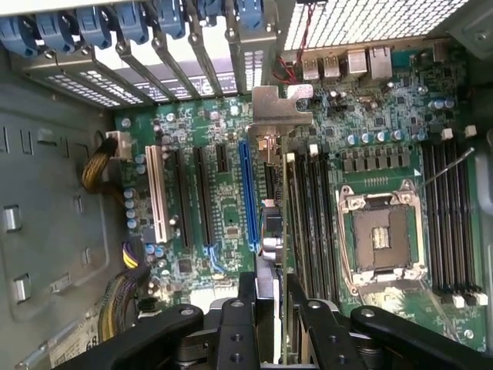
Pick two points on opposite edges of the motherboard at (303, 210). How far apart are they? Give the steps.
Actual span ~ 31.6 cm
Endpoints: (127, 223), (475, 198)
Span in the image = sqrt((475 - 127)**2 + (223 - 198)**2) = 349 px
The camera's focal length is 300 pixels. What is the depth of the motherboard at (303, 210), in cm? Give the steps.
Depth = focal length * actual span / span in the image = 300 * 31.6 / 349 = 27.2 cm
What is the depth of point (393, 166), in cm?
26.6
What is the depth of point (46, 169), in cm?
19.2
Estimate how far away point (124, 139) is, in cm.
26.4
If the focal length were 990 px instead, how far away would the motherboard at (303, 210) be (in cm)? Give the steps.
Depth = focal length * actual span / span in the image = 990 * 31.6 / 349 = 89.6 cm
